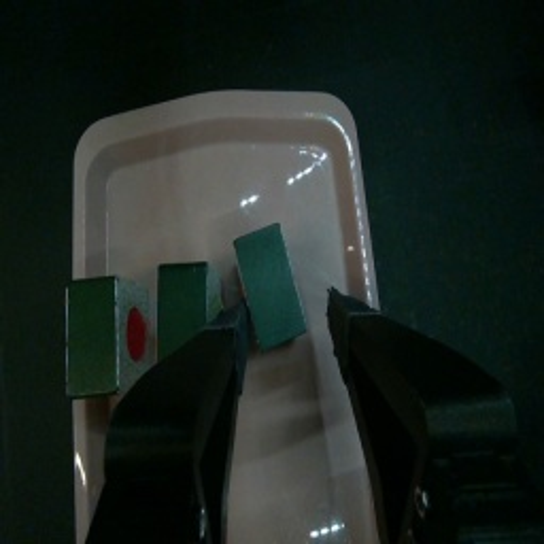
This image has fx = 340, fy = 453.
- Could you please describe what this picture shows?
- A dark two-fingered gripper reaches over a pale pinkish tray with three green-faced blocks, against a dark background.
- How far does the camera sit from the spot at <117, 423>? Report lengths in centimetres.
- ~7 cm.
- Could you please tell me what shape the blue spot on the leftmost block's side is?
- The spot is red, and it's oval.
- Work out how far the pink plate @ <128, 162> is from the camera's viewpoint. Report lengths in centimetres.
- ~17 cm.
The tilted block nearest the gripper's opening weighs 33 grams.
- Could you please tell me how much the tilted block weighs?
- The tilted block weighs 33 grams.
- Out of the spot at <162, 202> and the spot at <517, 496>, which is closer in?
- The spot at <517, 496>.
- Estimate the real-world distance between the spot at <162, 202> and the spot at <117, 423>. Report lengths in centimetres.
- ~11 cm.
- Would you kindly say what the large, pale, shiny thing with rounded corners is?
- A tray or plate.
